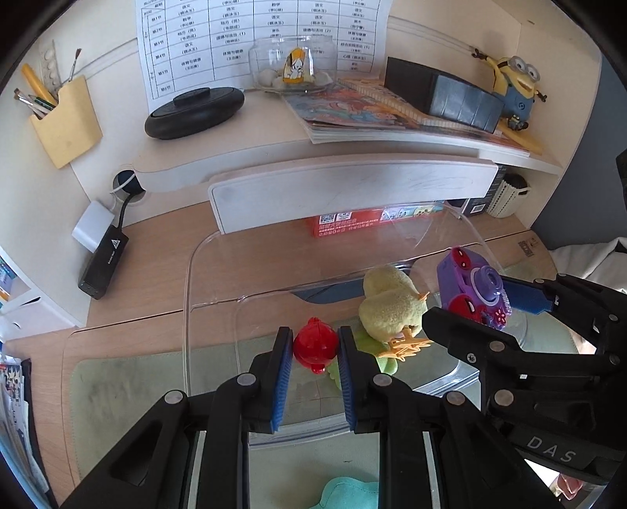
toward the white shelf riser near (353, 188), the camera-relative depth direction for the small red toy near (316, 345): farther
the on-screen vertical direction for getting the white shelf riser near (353, 188) to the yellow plush chick near (392, 305) is down
Along the camera's depth axis, the yellow plush chick near (392, 305) relative to the small red toy near (316, 345) is farther.
Vertical direction in the photo, the small red toy near (316, 345) to the white shelf riser near (353, 188): up.
